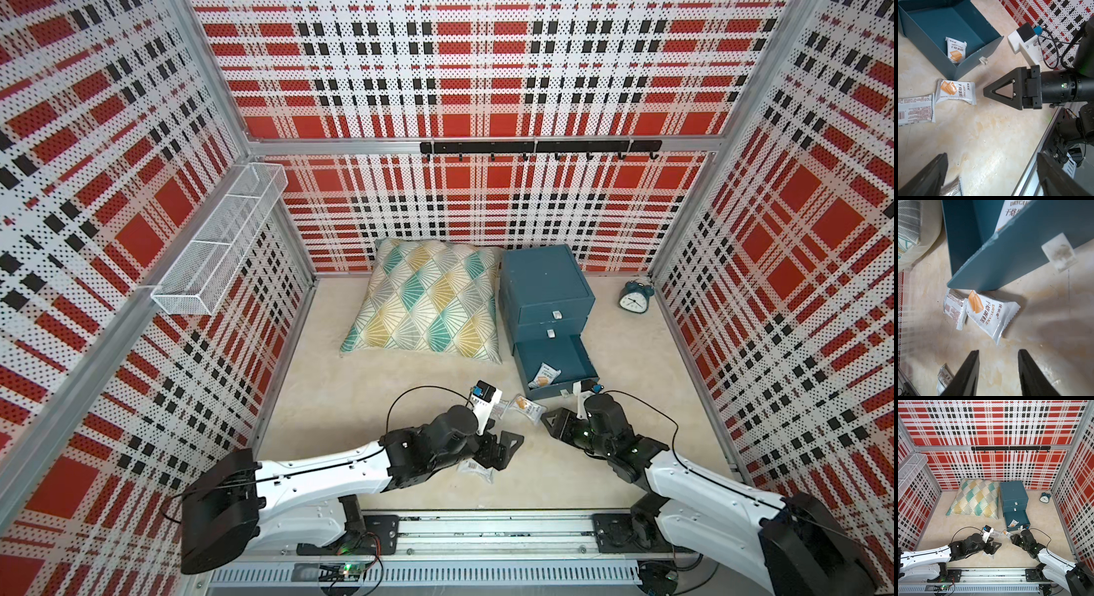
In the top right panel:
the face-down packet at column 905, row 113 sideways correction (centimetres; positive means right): -13.9
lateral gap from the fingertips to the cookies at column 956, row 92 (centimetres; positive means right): -7.3
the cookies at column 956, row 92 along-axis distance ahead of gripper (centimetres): 14.9
